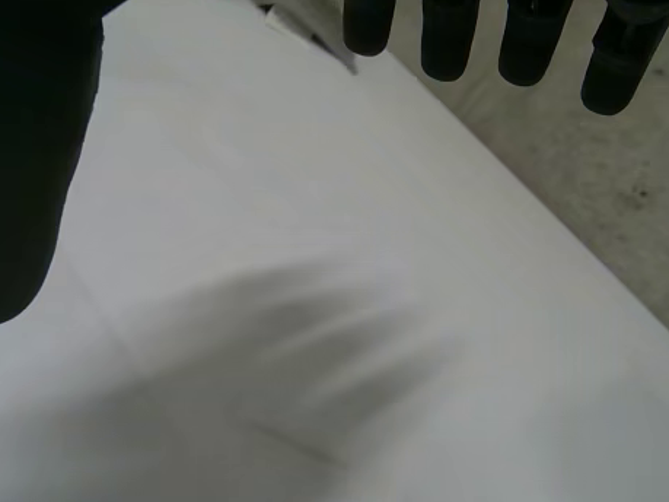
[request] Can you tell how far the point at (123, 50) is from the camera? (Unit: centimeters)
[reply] Looks like 33.5 centimeters.
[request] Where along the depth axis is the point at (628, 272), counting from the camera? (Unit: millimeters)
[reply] The depth is 603 millimeters.
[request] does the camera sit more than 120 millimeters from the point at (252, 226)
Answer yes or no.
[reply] Yes
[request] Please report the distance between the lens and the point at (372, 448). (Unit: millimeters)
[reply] 225 millimeters from the camera.
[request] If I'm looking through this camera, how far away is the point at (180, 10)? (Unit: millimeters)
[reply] The point at (180, 10) sits about 424 millimeters away.
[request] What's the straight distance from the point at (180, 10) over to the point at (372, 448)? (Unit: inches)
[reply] Close to 13.6 inches.
